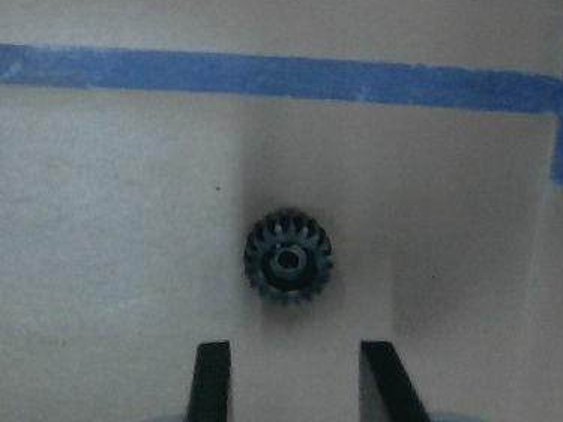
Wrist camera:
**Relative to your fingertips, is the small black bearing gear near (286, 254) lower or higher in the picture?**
higher

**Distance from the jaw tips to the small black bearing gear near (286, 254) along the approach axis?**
about 1.8 centimetres

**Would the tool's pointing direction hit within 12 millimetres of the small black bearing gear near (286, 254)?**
no

